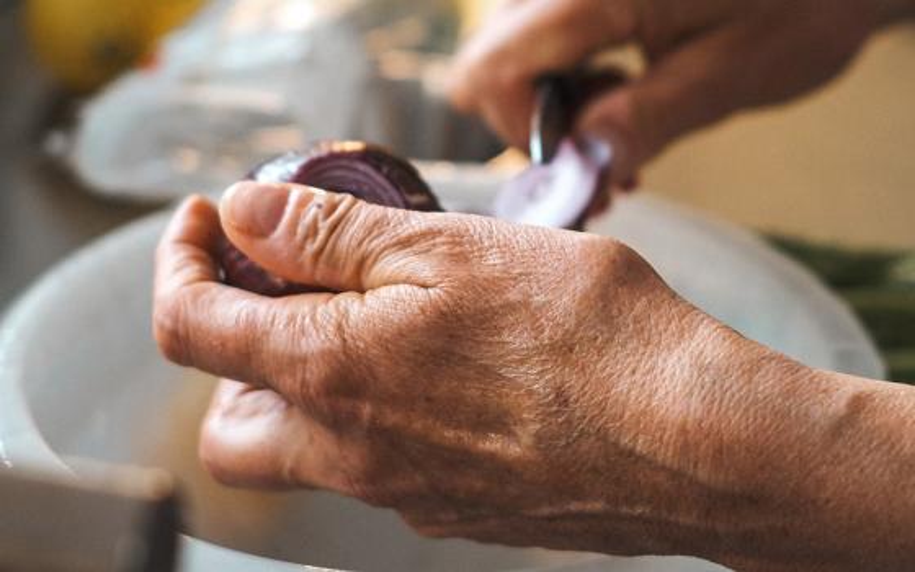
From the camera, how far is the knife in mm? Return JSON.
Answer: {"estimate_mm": 552}
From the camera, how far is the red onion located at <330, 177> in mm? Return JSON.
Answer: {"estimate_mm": 430}
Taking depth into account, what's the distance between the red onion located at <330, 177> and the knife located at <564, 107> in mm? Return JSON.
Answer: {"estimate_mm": 139}
